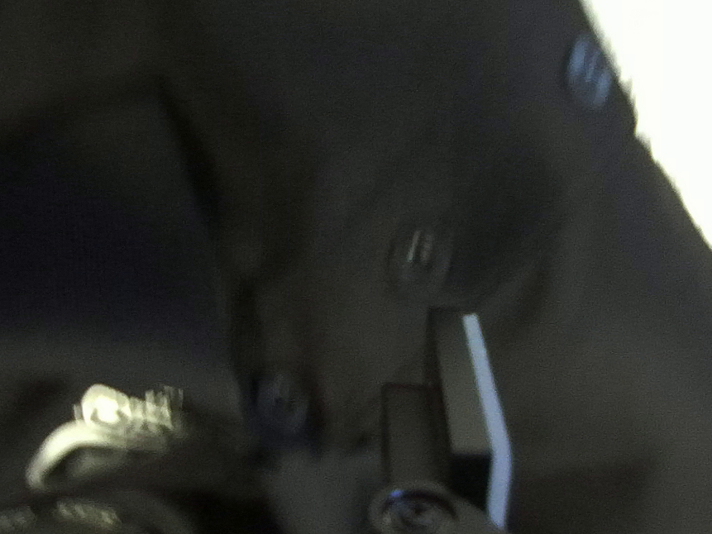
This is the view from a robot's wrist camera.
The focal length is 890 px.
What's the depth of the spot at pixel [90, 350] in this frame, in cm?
18.9
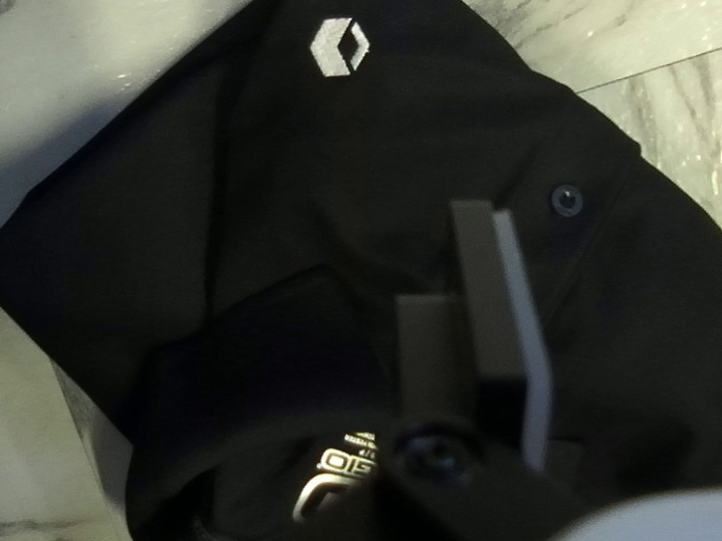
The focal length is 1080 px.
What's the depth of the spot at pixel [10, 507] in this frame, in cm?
47.6
